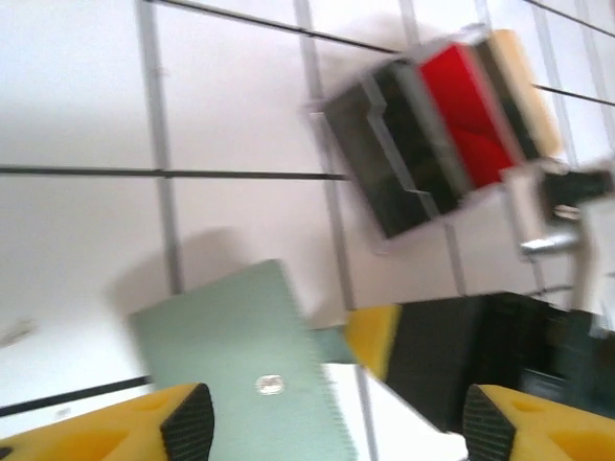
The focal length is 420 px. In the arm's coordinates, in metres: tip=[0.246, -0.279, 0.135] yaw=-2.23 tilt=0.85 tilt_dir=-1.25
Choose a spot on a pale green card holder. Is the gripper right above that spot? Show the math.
Pale green card holder: at (224, 335)
Spot straight below the gripper: (205, 373)
Gap right in the image ≈ 0.006 m
Gap up in the image ≈ 0.016 m
Image right, in the arm's axes = (cos(yaw), sin(yaw)) = (cos(-2.23), sin(-2.23)) = (-0.612, -0.790)
Image up, in the arm's axes = (-sin(yaw), cos(yaw)) = (0.790, -0.612)
Move = gap right × image right + gap up × image up = 0.006 × (-0.612, -0.790) + 0.016 × (0.790, -0.612) = (0.009, -0.015) m
Goal = tip + move = (0.246, -0.279) + (0.009, -0.015) = (0.255, -0.294) m
Distance to move = √(0.009² + (-0.015)²) = 0.017 m
Lined up (within 0.02 m)? 0.017 < 0.02, so yes
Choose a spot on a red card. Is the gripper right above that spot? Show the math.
Red card: at (458, 86)
Spot straight below the gripper: (205, 373)
Gap right in the image ≈ 0.128 m
Gap up in the image ≈ 0.165 m
Image right, in the arm's axes = (cos(yaw), sin(yaw)) = (cos(-2.23), sin(-2.23)) = (-0.612, -0.790)
Image up, in the arm's axes = (-sin(yaw), cos(yaw)) = (0.790, -0.612)
Move = gap right × image right + gap up × image up = 0.128 × (-0.612, -0.790) + 0.165 × (0.790, -0.612) = (0.052, -0.202) m
Goal = tip + move = (0.246, -0.279) + (0.052, -0.202) = (0.298, -0.481) m
Distance to move = √(0.052² + (-0.202)²) = 0.209 m
Lined up (within 0.02 m)? 0.209 ≥ 0.02, so no
